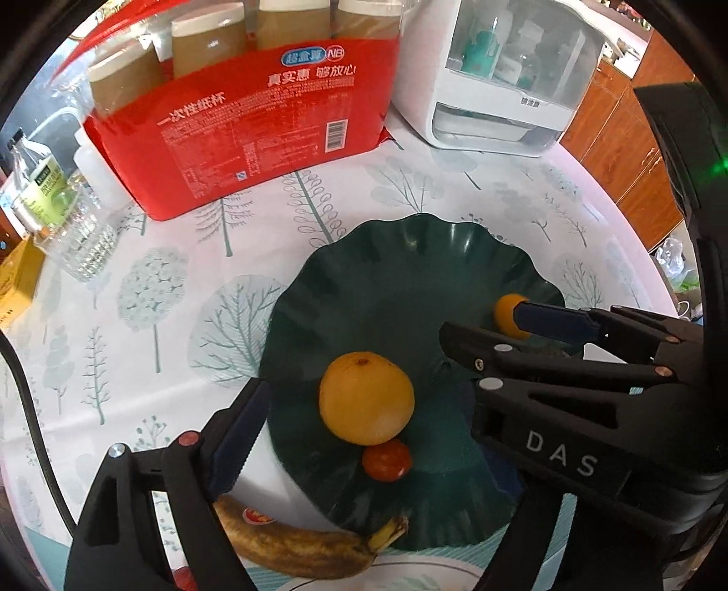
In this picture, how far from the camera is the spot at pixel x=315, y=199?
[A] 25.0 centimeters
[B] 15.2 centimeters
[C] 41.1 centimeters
A
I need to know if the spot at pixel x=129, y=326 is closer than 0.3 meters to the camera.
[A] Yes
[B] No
A
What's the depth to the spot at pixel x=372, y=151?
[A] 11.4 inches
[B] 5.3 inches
A
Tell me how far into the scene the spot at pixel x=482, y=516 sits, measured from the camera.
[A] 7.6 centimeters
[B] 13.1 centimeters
B
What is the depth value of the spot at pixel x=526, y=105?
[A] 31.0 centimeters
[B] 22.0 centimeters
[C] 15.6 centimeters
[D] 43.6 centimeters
B
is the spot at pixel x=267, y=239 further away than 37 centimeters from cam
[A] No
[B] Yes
A
